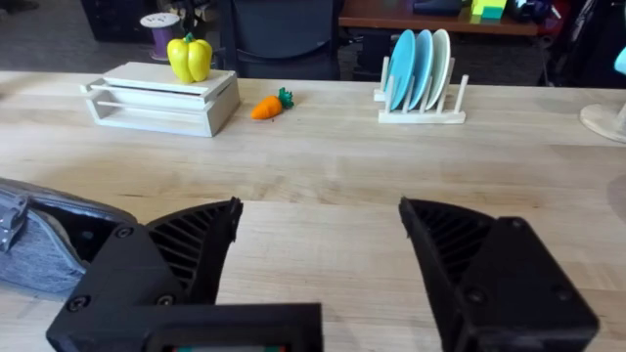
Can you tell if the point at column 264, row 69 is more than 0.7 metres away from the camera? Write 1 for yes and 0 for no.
1

